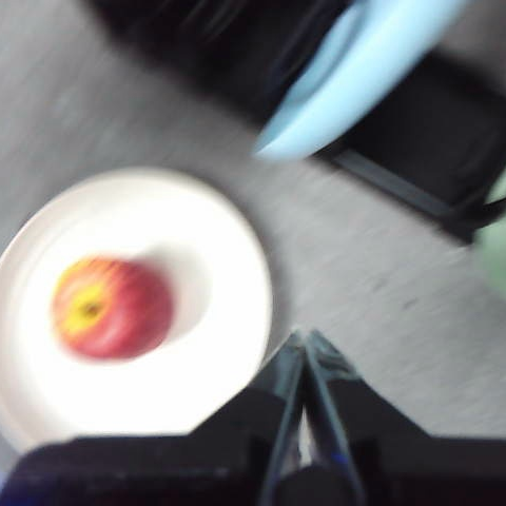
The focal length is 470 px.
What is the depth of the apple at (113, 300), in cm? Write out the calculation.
Actual size ≈ 5.9 cm
Endpoints: (106, 358), (119, 260)
Size in pixels = √((119 − 106)² + (358 − 260)²) = 99 px
Distance = focal length × actual size ÷ size in pixels = 470 × 5.9 ÷ 99 = 28.0 cm
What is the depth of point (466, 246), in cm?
33.9
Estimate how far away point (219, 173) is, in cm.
36.7
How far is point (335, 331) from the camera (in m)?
0.33
